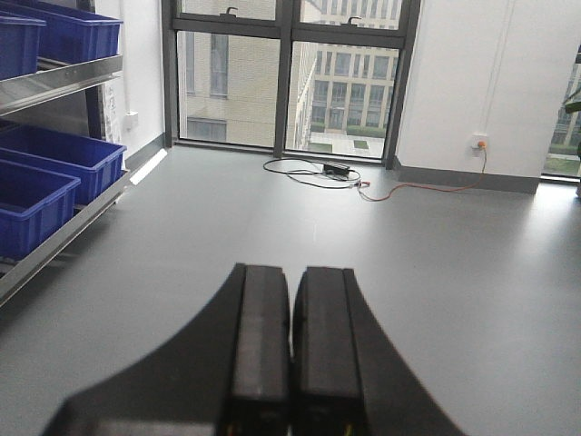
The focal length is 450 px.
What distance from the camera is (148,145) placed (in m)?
2.926

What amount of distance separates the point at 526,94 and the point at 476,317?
5.857 ft

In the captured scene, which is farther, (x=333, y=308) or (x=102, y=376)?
(x=102, y=376)

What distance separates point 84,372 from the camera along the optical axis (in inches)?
50.44

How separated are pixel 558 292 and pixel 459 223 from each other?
64.5 centimetres

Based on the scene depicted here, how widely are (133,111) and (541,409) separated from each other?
2409mm

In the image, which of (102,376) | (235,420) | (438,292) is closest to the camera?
(235,420)

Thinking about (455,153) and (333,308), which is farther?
(455,153)

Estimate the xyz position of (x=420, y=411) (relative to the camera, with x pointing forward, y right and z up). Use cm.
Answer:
(7.6, 2.3, -3.6)

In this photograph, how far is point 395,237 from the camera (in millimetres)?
2223

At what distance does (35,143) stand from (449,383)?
1.825 metres

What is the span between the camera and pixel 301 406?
0.082 metres

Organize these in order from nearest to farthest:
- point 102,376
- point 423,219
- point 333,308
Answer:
point 333,308
point 102,376
point 423,219

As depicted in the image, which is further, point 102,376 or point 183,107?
point 183,107

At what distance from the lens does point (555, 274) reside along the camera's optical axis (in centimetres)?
200.2

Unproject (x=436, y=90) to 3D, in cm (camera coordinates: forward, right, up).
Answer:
(288.8, 97.7, 69.3)

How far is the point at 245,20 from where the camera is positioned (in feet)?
9.833

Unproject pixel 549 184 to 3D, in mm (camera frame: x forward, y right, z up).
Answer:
(3168, 1857, 98)

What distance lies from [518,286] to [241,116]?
82.58 inches

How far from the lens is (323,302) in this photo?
0.105 m

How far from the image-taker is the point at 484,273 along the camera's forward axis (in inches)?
77.41

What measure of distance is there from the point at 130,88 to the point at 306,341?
2.730 meters

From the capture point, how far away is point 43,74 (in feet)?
4.497
